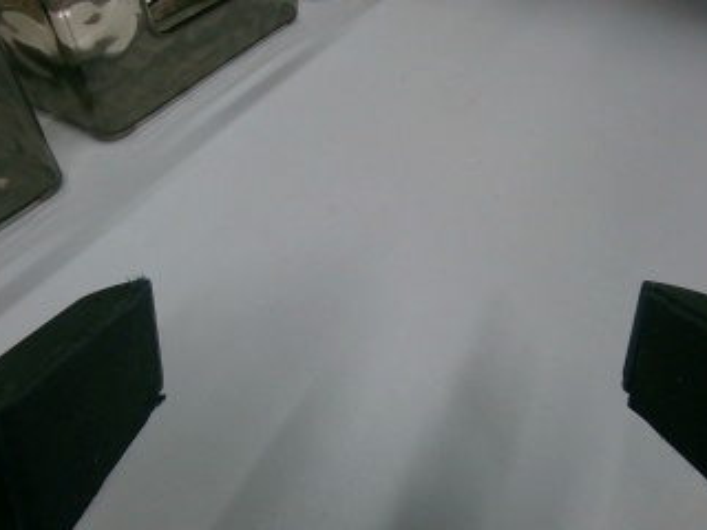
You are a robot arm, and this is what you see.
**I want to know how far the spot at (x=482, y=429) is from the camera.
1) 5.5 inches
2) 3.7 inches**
1) 5.5 inches

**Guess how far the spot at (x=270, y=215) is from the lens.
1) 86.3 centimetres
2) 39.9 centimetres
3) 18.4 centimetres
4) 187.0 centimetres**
3) 18.4 centimetres

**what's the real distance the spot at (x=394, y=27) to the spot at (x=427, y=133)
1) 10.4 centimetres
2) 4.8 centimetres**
1) 10.4 centimetres

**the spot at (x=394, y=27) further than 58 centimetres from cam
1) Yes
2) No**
2) No

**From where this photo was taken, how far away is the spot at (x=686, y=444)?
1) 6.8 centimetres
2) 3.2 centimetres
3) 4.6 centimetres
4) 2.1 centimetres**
1) 6.8 centimetres

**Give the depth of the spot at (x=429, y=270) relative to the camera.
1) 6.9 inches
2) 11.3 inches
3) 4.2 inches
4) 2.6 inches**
1) 6.9 inches

